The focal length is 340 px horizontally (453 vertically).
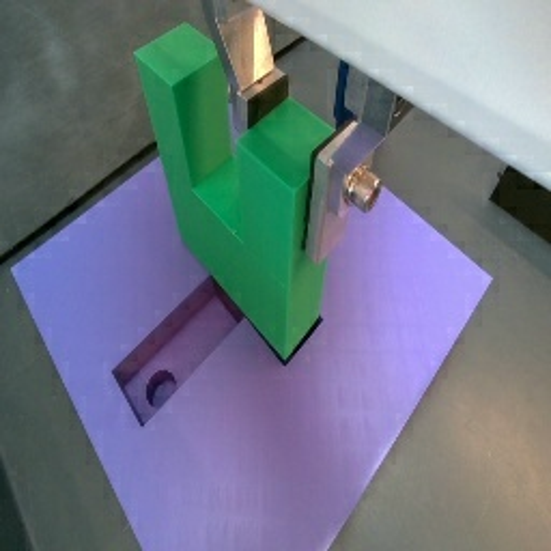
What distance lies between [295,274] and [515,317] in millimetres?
222

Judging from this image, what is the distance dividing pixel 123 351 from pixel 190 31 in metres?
0.139

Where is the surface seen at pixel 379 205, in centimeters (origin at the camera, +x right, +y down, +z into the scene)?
(8.1, -4.0, 24.7)

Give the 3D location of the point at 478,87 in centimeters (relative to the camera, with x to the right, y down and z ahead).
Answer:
(3.8, -2.6, 6.1)

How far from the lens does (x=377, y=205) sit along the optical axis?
0.247 meters

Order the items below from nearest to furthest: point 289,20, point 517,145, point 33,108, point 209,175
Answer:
point 517,145, point 289,20, point 209,175, point 33,108

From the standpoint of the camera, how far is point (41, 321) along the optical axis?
21.1 centimetres

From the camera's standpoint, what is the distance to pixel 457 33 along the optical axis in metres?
0.060

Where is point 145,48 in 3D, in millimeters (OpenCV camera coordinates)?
(-59, -82, 159)

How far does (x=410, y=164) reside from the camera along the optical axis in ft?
1.123

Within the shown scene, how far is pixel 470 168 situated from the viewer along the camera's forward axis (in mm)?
339

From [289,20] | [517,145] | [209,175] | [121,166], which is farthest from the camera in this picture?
[121,166]

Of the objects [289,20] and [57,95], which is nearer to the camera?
[289,20]

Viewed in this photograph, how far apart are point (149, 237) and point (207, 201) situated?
81 mm

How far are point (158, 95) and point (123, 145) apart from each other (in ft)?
0.673

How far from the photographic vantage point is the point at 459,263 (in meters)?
0.224

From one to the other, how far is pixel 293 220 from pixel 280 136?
0.025 m

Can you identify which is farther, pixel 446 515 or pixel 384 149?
pixel 384 149

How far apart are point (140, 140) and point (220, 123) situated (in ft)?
0.680

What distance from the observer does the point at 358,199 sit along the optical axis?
10.8 centimetres

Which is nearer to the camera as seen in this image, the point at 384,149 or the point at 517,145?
the point at 517,145

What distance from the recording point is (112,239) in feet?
0.780

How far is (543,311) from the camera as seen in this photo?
269mm
